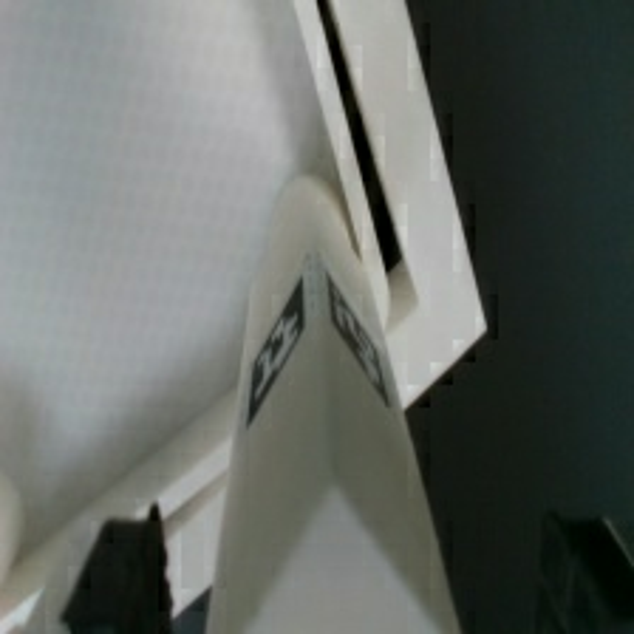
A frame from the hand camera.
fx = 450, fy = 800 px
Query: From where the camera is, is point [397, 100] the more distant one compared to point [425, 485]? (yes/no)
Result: No
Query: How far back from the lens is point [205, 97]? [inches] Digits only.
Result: 6.7
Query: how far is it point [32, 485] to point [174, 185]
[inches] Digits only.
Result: 4.1
